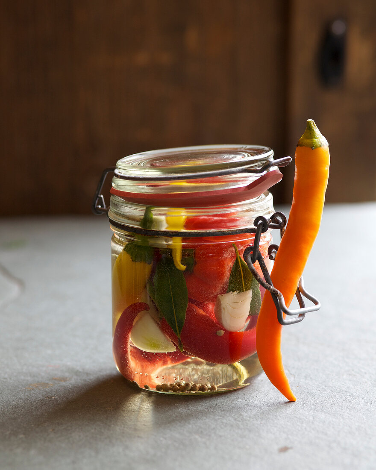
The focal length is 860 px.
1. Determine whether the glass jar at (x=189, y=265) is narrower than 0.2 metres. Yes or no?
Yes.
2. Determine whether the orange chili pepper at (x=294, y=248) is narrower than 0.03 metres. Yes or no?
Yes.
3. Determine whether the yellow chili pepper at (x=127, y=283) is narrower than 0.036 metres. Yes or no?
Yes.
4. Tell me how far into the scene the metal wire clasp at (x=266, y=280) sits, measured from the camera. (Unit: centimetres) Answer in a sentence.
The metal wire clasp at (x=266, y=280) has a depth from the camera of 38 centimetres.
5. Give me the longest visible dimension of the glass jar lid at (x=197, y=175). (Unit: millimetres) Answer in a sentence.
The overall length of the glass jar lid at (x=197, y=175) works out to 81 millimetres.
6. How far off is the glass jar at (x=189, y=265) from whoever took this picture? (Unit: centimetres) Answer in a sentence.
The camera is separated from the glass jar at (x=189, y=265) by 39 centimetres.
